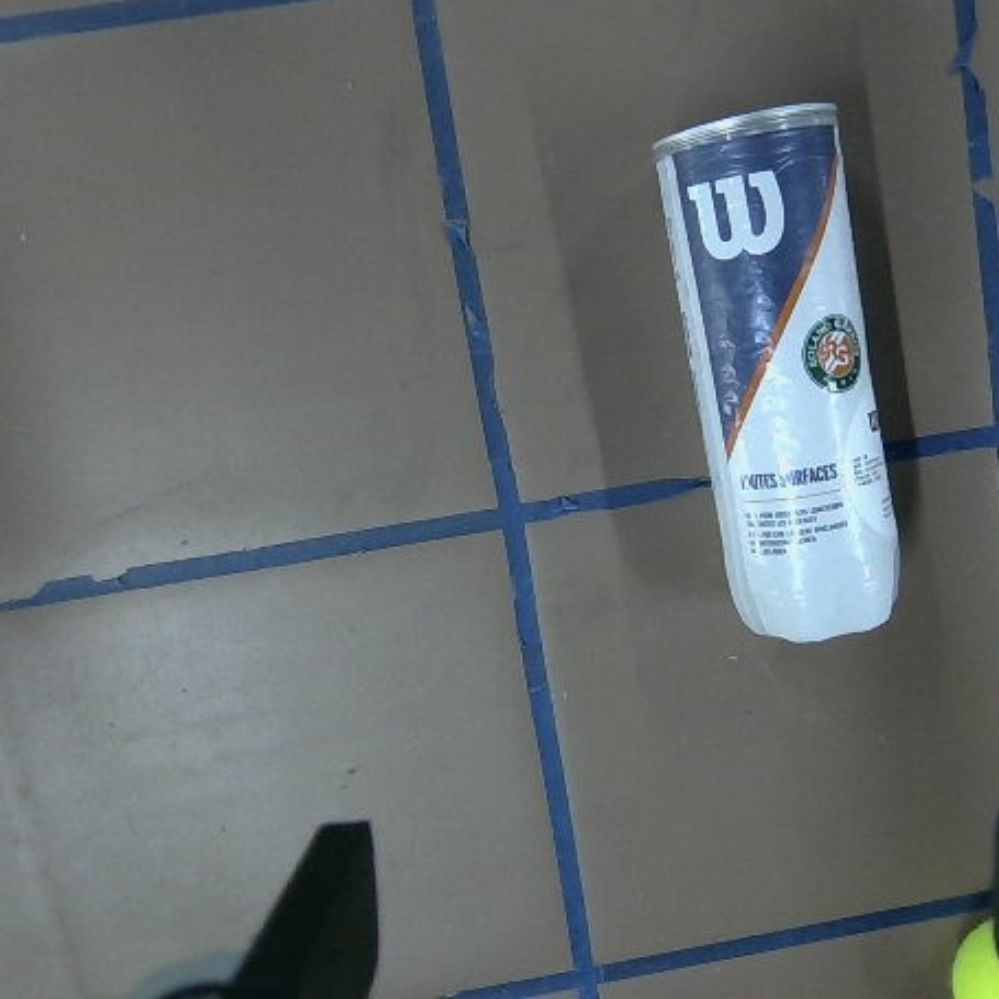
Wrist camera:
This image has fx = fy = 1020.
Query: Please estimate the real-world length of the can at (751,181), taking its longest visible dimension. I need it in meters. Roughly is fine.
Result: Probably 0.21 meters.
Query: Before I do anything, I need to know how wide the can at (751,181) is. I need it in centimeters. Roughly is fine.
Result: 7 centimeters wide.
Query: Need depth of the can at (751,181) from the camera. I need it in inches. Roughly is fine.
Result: Maybe 15 inches.
